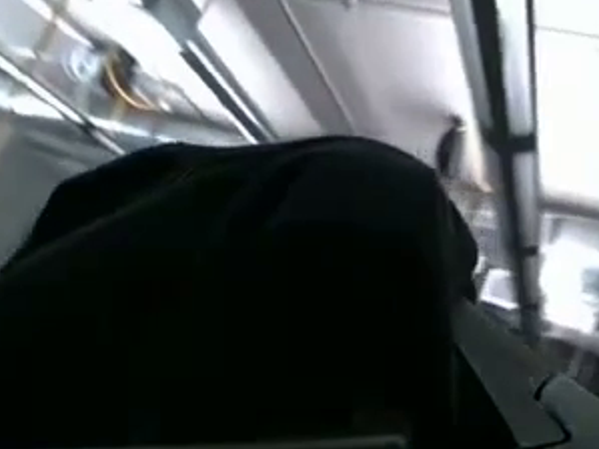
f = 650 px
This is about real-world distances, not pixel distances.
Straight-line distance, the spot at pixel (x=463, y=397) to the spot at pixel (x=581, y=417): 1.7 centimeters.
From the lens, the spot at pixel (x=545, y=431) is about 6.0 centimeters away.
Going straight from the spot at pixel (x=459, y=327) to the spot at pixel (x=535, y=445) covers 2.8 centimeters.
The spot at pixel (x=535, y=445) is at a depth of 5.9 centimeters.
